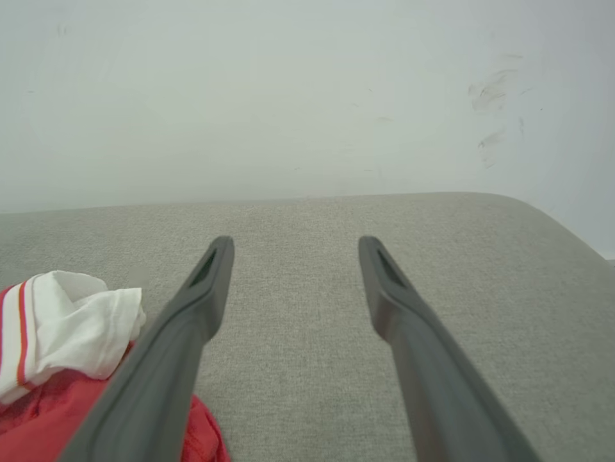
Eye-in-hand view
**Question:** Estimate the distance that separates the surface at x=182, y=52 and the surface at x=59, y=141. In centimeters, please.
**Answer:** 32cm

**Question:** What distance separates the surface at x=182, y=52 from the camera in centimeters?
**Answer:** 51cm

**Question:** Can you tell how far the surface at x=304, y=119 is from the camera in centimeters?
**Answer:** 58cm

